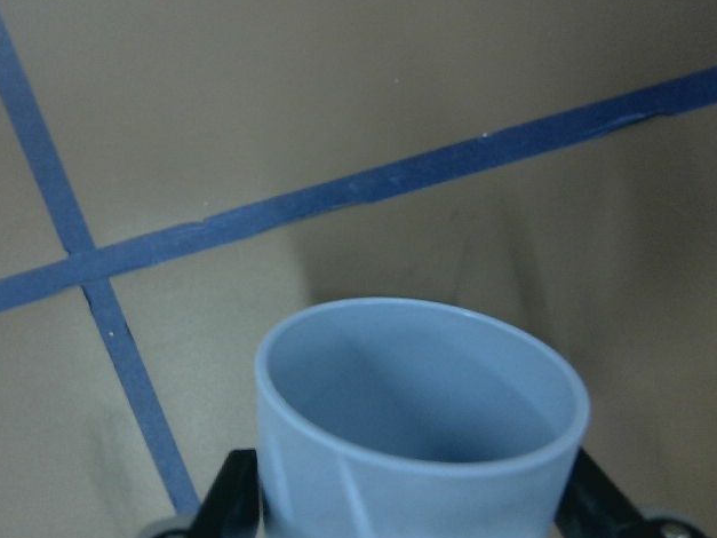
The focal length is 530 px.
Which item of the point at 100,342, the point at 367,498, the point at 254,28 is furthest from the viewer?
the point at 100,342

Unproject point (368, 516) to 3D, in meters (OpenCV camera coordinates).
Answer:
(0.002, 0.051, 0.109)

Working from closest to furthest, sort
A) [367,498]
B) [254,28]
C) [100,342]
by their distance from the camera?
[367,498] < [254,28] < [100,342]

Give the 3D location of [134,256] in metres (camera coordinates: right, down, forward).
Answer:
(-0.073, -0.004, 0.174)

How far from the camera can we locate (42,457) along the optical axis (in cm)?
19.3

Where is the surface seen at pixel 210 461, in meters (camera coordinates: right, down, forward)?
(-0.053, 0.069, 0.191)

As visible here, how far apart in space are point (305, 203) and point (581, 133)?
3.41 inches

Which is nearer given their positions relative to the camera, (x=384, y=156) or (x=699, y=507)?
(x=384, y=156)

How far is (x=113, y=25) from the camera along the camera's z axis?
0.158 metres

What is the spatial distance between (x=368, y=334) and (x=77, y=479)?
0.406ft

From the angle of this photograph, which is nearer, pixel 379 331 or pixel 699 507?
pixel 379 331

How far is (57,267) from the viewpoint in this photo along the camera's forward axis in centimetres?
17.6

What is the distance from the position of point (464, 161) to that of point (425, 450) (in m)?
0.091

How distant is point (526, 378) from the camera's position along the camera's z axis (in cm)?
16.1

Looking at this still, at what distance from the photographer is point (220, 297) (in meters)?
0.176

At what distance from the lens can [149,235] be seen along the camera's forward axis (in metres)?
0.172

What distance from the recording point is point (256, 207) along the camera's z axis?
0.169 meters

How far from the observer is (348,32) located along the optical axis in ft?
0.512

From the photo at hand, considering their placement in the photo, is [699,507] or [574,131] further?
[699,507]

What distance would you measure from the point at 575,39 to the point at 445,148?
48 millimetres

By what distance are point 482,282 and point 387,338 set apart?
0.036 meters

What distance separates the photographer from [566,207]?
16.5 cm

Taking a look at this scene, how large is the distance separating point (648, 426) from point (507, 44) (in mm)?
135
